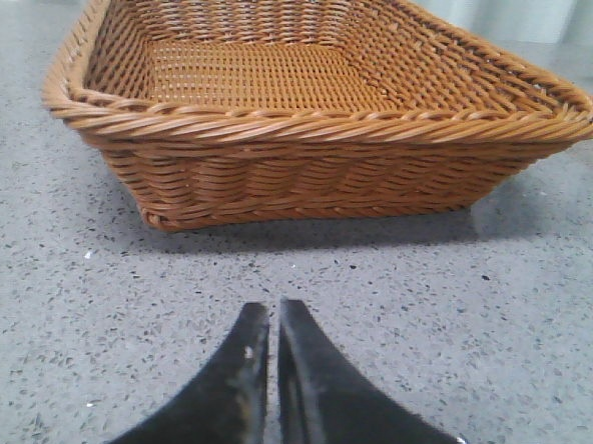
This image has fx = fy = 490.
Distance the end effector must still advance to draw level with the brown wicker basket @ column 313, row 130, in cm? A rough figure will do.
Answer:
8 cm
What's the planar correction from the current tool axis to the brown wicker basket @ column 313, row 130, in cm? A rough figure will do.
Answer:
2 cm right, 4 cm up
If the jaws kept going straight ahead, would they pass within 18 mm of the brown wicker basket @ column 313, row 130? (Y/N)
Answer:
N
